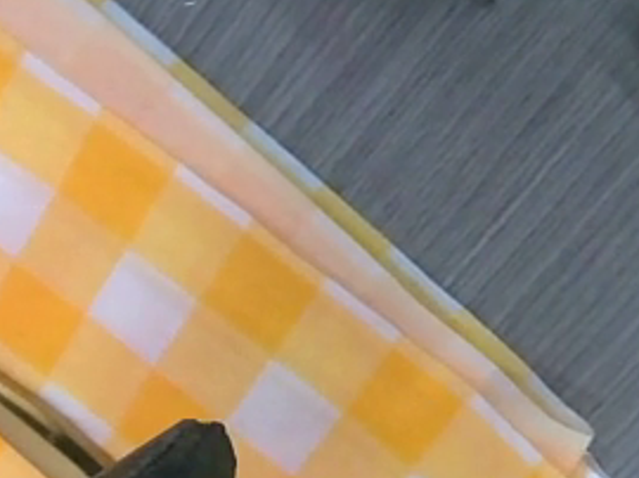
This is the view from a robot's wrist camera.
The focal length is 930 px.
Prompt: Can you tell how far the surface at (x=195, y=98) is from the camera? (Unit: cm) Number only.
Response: 27.1

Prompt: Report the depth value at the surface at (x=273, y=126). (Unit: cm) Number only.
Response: 27.0

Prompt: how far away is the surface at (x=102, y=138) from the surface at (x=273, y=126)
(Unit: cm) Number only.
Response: 4.9

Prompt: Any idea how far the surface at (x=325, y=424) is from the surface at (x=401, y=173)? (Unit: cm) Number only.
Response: 7.5

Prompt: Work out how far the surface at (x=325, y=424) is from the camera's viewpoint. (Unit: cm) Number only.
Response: 26.8

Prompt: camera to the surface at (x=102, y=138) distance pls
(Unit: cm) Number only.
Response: 27.8

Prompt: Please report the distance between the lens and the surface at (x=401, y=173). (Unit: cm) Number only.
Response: 26.0

